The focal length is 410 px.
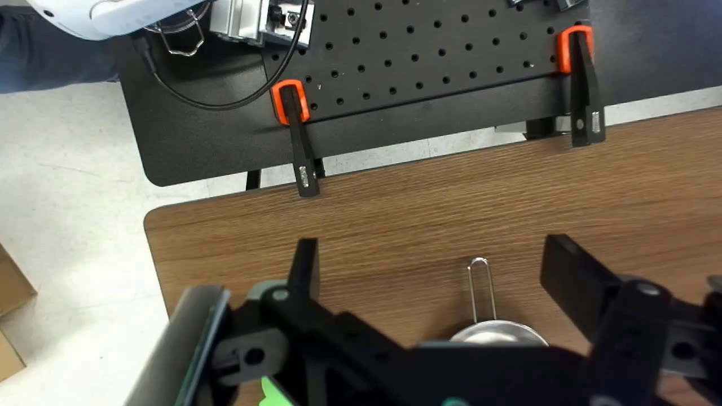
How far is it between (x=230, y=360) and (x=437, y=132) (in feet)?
1.071

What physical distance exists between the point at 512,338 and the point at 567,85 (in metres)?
0.260

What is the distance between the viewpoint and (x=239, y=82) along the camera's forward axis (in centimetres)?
38.8

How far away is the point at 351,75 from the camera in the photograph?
0.377m

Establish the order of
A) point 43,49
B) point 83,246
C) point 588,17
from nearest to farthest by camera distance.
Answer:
point 588,17
point 43,49
point 83,246

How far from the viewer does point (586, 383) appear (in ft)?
0.239

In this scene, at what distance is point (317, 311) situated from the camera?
0.104 metres

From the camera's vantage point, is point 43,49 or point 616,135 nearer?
point 616,135

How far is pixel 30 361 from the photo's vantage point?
1239 mm

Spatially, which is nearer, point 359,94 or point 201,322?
point 201,322

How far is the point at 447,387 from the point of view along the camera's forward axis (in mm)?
72

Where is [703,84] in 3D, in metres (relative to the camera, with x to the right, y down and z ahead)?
(0.331, -0.116, 0.401)

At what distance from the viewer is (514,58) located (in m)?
0.376

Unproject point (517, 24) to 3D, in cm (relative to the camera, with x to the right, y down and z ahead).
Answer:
(13.9, -16.1, 37.1)

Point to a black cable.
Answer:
(225,105)

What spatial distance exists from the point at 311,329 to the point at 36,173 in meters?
1.324

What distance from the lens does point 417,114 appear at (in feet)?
1.284

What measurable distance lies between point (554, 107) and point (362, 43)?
7.49 inches
